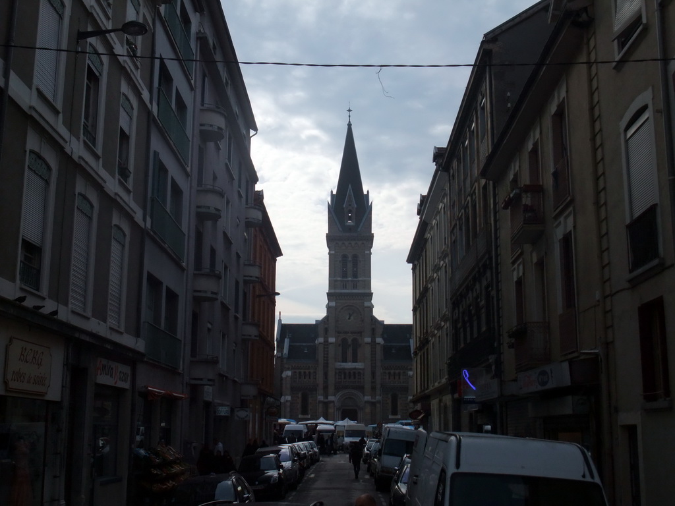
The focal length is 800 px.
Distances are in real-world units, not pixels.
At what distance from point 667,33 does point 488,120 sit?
15829mm

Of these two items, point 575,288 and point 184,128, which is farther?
point 184,128

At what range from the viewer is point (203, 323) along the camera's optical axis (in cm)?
2817

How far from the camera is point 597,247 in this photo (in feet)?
49.7

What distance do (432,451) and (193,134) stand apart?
58.9ft

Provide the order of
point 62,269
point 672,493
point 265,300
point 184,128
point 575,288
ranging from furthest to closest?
1. point 265,300
2. point 184,128
3. point 575,288
4. point 62,269
5. point 672,493

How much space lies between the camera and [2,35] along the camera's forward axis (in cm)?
1159

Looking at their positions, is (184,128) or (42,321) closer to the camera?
(42,321)

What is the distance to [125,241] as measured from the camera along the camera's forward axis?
60.1 ft

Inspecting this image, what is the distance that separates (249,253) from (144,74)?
72.0 feet

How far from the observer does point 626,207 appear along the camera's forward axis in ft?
44.7

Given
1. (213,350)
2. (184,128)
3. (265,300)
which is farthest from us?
(265,300)

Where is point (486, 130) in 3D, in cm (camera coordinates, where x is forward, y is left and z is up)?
(2822, -524, 429)

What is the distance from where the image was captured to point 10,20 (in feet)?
38.3

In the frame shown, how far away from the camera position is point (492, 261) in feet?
86.4

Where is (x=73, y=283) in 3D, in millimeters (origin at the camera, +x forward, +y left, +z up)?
(14945, 4910, -570)

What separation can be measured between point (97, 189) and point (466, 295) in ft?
64.4

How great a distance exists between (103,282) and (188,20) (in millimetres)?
12149

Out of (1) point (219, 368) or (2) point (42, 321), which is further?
(1) point (219, 368)

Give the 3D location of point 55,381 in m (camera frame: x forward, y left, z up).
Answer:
(13.88, 4.88, -2.23)

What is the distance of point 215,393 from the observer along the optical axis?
30.5 m

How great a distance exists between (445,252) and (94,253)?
85.6 ft

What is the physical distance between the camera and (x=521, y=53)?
94.9ft
